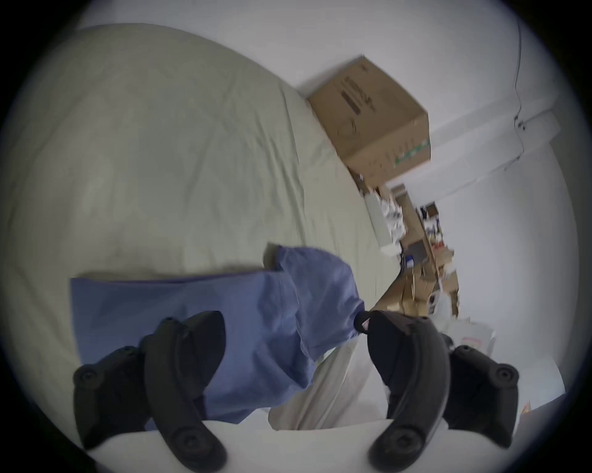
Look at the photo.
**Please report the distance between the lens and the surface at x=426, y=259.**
Roughly 187.0 centimetres

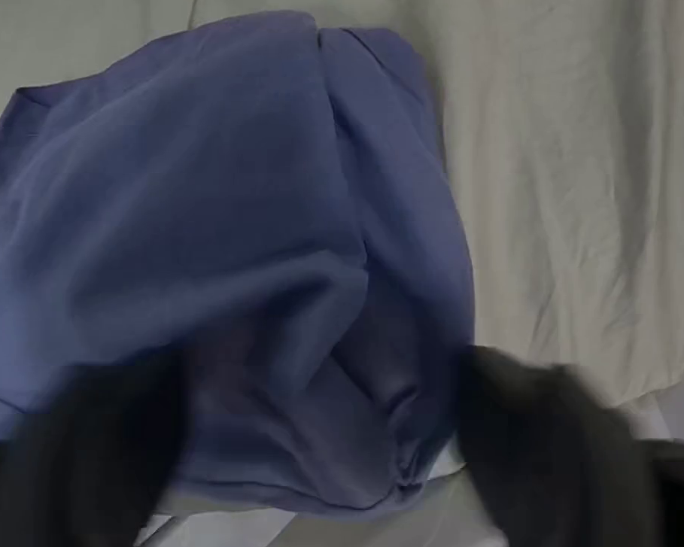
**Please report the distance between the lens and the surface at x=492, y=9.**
Roughly 14.6 centimetres

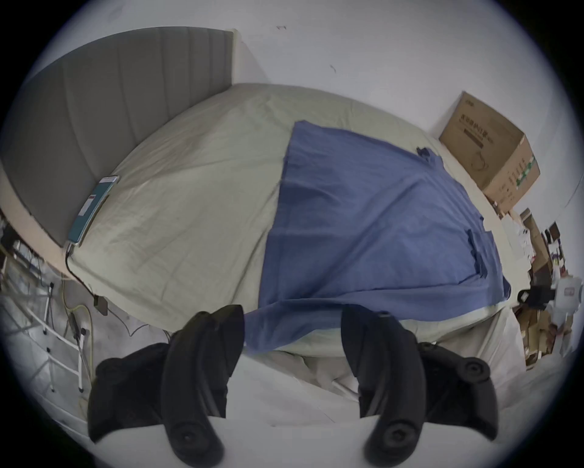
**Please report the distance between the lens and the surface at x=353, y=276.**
Roughly 19.2 centimetres

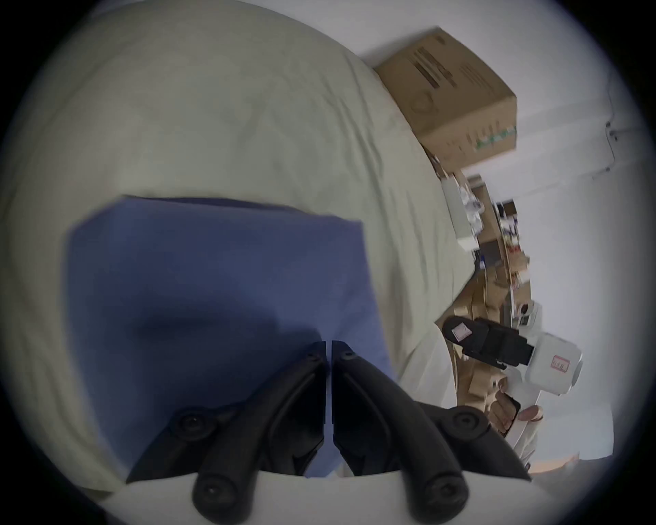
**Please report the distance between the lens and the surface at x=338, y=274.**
Roughly 17.6 centimetres

